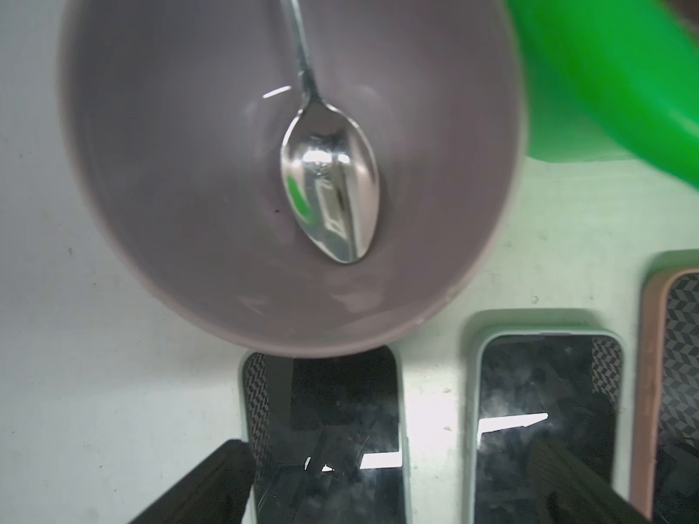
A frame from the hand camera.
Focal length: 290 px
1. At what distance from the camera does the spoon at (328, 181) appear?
10.8 cm
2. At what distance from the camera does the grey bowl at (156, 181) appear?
8.7 cm
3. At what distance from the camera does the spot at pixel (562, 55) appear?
6.1 cm
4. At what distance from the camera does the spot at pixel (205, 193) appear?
10.4 cm
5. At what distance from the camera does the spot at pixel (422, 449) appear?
14.4 cm
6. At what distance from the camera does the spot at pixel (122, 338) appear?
14.7 cm
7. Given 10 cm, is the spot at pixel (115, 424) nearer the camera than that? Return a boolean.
False
